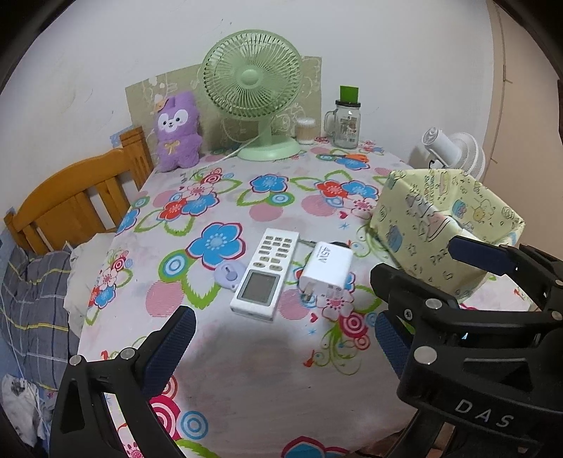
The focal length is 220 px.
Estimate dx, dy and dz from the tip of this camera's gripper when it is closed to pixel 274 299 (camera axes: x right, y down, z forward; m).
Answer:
(-0.008, 0.017, 0.074)

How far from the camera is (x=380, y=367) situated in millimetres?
163

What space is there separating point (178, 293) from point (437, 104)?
3.626 ft

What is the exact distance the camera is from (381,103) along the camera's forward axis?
1.963 ft

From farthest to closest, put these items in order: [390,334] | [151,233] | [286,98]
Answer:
[286,98] > [151,233] > [390,334]

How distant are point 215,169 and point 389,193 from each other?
399mm

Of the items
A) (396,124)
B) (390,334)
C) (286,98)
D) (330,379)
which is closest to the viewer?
(390,334)

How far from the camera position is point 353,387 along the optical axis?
0.504 ft

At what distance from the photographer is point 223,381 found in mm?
162

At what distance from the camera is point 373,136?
0.689 m

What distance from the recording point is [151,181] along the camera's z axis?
476 millimetres

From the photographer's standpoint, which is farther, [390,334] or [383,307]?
[383,307]

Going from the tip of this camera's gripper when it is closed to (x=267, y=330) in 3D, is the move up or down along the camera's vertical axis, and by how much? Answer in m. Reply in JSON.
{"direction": "down", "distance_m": 0.048}

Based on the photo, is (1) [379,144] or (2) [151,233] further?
(1) [379,144]

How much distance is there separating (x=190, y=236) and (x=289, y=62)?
15.04 inches

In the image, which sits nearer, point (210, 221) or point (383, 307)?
point (383, 307)

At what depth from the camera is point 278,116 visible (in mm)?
583

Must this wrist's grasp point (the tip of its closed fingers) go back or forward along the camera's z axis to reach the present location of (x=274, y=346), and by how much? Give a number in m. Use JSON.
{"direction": "forward", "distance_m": 0.057}

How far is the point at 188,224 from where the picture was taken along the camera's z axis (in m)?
0.329

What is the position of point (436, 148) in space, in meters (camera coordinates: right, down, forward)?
(0.560, -0.358, 0.592)

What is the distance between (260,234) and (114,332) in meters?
0.239

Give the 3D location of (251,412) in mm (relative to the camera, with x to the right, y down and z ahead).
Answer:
(-28, 140, 142)

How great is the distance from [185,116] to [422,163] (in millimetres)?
981

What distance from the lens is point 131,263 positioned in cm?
26.8

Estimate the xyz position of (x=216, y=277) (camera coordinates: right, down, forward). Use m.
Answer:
(-0.078, 0.036, 0.240)

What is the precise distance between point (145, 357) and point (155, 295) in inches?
7.71

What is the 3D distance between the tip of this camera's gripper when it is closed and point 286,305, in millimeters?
93
